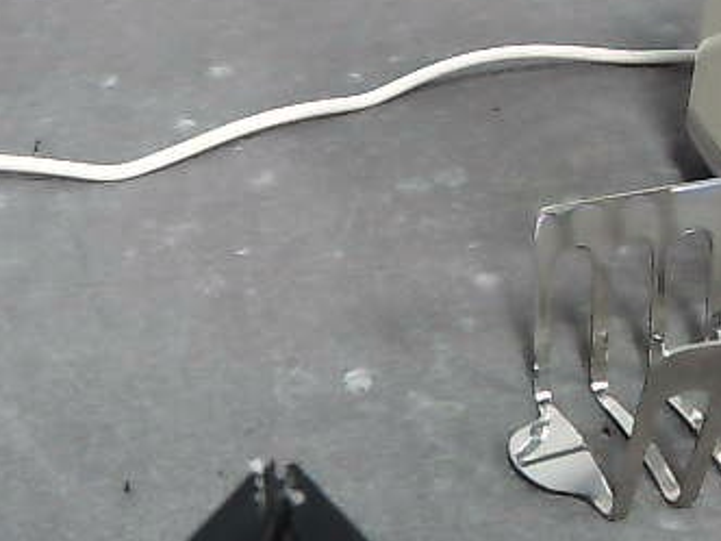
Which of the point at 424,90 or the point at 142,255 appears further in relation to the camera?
the point at 424,90

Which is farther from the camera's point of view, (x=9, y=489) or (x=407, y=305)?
(x=407, y=305)

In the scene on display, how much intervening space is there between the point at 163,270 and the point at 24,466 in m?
0.11

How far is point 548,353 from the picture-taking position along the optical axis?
0.33 meters

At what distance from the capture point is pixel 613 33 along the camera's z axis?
1.896 ft

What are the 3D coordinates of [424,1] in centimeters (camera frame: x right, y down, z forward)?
(4.0, -17.3, 64.4)

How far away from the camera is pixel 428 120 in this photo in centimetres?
49.1

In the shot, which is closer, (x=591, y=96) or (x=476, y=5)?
(x=591, y=96)

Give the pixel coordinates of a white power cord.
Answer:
(205,144)

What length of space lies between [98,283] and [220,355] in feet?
0.24

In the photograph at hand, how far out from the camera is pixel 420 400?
0.32 m

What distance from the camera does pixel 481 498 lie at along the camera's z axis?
280 millimetres

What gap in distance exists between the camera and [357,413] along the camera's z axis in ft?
1.02

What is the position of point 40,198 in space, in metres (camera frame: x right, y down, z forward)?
(-0.147, -0.033, 0.444)

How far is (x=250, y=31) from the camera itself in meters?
0.61

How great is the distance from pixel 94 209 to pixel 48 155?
0.07 meters

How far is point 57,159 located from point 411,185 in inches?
6.98

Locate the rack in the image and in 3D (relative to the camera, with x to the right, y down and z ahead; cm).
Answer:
(717, 348), at (8.1, 1.8, 23.4)

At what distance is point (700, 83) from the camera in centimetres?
42.4
